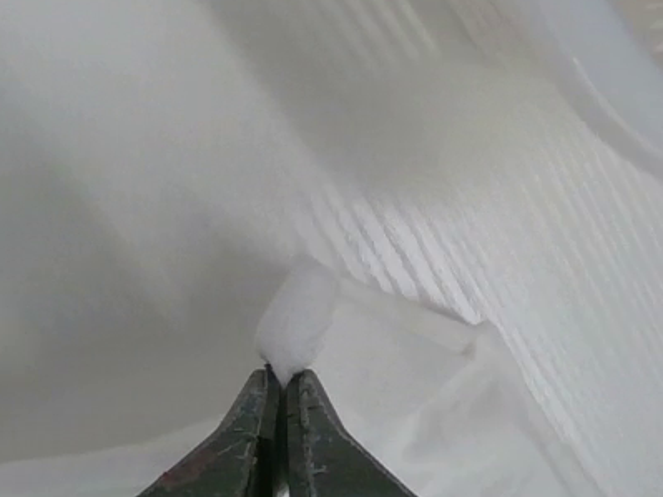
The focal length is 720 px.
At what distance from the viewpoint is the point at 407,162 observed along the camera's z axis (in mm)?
208

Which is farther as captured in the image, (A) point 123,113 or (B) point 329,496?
(A) point 123,113

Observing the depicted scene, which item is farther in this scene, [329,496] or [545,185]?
[545,185]

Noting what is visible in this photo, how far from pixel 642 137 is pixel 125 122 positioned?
135 millimetres

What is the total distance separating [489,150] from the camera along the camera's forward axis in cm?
21.2

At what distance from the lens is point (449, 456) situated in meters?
0.209

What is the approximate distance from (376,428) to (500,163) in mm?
85

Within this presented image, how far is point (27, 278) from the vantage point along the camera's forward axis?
0.192 meters

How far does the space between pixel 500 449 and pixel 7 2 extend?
0.613 feet

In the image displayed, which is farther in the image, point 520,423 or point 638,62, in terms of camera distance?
point 520,423

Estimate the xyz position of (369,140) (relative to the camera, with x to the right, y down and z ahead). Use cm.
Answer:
(1.1, -3.0, 20.7)

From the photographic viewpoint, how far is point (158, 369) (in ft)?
0.648

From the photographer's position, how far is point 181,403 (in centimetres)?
19.9

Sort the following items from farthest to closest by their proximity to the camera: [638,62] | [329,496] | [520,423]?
[520,423]
[638,62]
[329,496]

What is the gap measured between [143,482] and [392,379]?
0.076 metres

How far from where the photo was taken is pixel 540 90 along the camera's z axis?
214 millimetres

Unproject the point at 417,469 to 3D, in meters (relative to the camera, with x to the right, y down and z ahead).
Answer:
(0.025, 0.065, 0.207)

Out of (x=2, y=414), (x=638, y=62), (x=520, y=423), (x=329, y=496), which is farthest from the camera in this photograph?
(x=520, y=423)

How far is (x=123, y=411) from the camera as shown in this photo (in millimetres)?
196

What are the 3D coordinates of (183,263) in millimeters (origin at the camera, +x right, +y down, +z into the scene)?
(-41, 4, 199)

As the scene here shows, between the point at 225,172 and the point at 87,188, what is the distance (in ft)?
0.124

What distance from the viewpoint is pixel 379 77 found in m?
0.207

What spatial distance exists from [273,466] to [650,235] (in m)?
0.168
